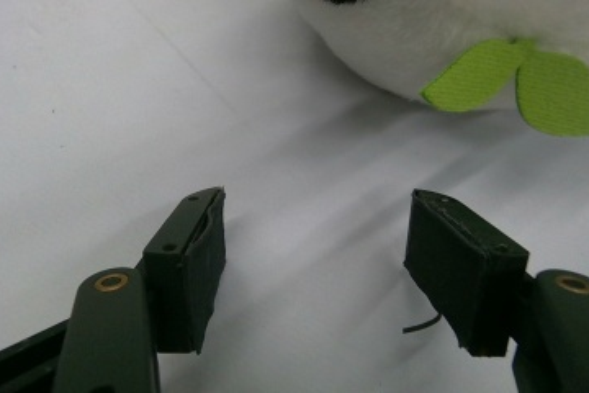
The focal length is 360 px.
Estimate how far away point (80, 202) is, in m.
0.116
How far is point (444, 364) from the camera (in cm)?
10.8
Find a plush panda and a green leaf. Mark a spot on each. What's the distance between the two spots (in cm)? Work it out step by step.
Plush panda: pixel (465, 54), depth ≈ 10.4 cm
Green leaf: pixel (560, 107), depth ≈ 11.0 cm
Offset across the image ≈ 3.6 cm
Depth offset = 11.0 - 10.4 = 0.6 cm
Straight-line distance = √(offset across the image² + depth offset²) = √(3.6² + 0.6²) = 3.6 cm
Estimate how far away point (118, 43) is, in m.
0.149
